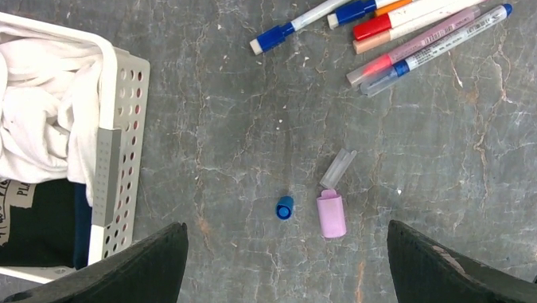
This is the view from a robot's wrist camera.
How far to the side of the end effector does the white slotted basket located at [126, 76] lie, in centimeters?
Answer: 13 centimeters to the left.
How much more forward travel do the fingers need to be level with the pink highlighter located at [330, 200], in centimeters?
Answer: ~11 centimeters.
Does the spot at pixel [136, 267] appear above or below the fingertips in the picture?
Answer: Below.
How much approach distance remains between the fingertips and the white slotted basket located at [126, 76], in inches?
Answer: ~7 inches.
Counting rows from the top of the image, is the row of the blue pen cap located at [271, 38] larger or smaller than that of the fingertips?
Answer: Smaller.
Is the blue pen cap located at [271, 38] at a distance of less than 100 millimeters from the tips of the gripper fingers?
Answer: Nope.
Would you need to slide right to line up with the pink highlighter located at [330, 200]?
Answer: Yep.
